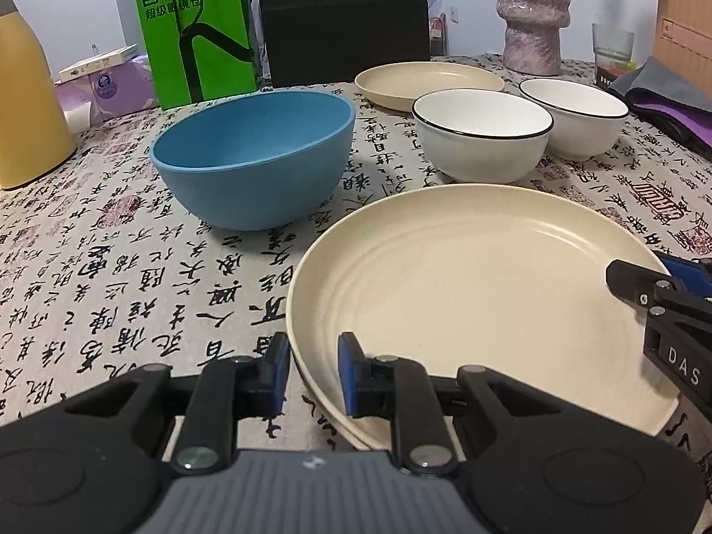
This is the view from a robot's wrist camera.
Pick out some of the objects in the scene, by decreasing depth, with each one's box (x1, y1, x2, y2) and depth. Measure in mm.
- purple tissue box: [56, 55, 159, 126]; 644 mm
- white bowl: [520, 79, 629, 161]; 282 mm
- white bowl: [412, 89, 554, 184]; 257 mm
- blue bowl: [150, 90, 355, 231]; 226 mm

